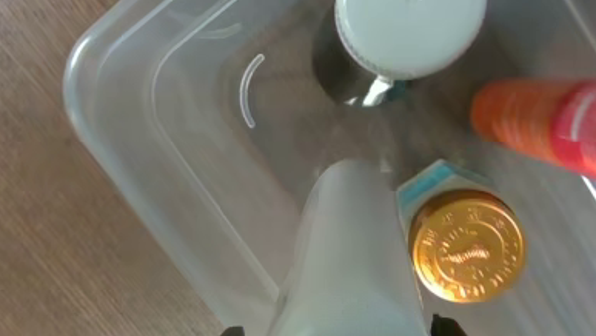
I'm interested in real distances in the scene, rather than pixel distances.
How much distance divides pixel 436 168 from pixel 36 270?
0.195 m

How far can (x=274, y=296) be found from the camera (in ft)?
0.783

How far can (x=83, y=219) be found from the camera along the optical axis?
23.8cm

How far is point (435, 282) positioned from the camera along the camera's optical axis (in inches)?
6.80

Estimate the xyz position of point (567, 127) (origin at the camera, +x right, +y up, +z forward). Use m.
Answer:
(0.071, 0.011, 0.128)

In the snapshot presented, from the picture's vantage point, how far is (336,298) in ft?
0.274

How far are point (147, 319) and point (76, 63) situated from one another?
0.125 m

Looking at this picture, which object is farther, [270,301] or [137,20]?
[270,301]

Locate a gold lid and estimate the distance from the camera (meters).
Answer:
[465, 248], 0.168 meters

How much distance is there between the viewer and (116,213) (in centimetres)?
23.6

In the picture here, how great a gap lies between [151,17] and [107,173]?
0.241ft

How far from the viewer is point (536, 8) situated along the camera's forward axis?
0.203 m

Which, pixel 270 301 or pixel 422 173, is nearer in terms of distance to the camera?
pixel 422 173

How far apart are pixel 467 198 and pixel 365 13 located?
0.291 ft

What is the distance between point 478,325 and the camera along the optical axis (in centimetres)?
23.3

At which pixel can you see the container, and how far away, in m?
[80, 56], 0.222 m

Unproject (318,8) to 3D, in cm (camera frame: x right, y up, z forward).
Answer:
(0.9, 6.7, 21.0)

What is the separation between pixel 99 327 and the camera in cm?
25.0
